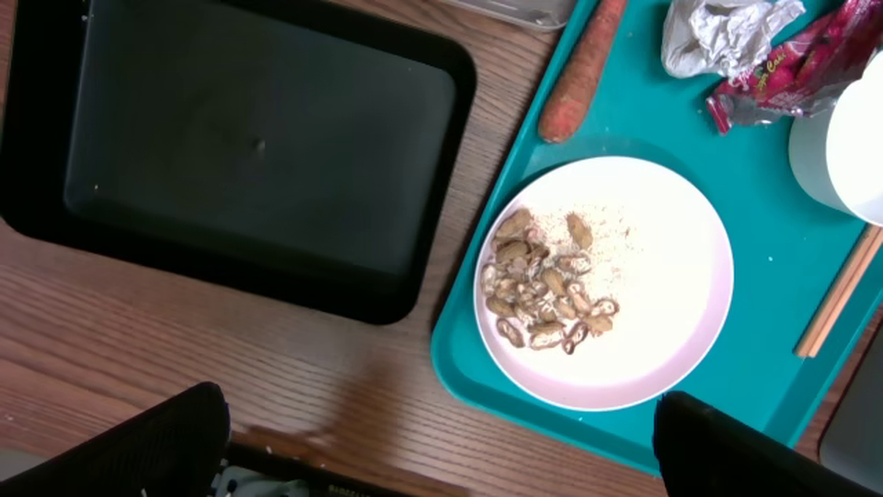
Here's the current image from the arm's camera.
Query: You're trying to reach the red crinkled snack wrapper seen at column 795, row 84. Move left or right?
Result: Hmm, right.
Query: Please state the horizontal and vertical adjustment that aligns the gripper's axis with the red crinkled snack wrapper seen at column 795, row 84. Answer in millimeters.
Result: The gripper should go 231 mm to the right and 42 mm up.
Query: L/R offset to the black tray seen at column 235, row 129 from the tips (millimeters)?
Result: Approximately 142 mm to the left.
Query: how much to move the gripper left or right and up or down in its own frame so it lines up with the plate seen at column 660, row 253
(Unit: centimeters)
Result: In the gripper's own frame, pointing the fingers straight at the plate seen at column 660, row 253 calls for a shift of 16.0 cm to the right and 7.4 cm down.
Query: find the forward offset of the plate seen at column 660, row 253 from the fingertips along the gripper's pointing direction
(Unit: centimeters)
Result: Approximately 22.3 cm.
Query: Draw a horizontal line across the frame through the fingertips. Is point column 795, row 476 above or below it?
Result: Point column 795, row 476 appears below the fingertips in the frame.
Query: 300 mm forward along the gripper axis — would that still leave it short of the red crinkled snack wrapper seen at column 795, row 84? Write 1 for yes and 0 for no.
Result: 0
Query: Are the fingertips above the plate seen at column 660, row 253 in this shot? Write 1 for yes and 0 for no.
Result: 0.
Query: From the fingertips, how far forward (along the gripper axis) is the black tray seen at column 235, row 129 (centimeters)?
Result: 24.0 cm ahead.
